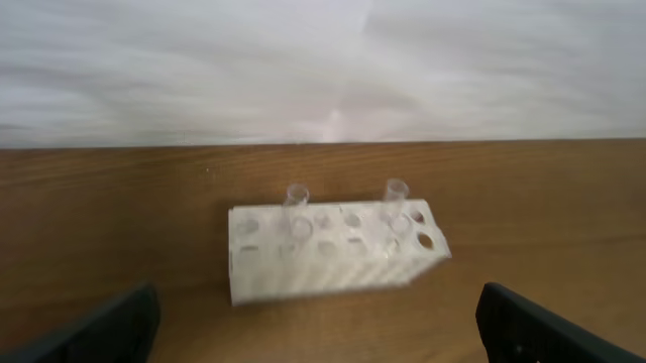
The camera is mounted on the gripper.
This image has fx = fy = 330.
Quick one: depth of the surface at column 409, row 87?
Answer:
38.2 cm.
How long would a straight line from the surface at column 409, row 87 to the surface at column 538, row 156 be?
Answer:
28.0 cm.
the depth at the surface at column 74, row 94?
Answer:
30.8 cm.
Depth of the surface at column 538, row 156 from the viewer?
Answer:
50.8 cm.
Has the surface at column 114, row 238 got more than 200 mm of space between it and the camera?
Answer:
Yes.
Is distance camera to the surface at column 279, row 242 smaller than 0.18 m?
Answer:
No.
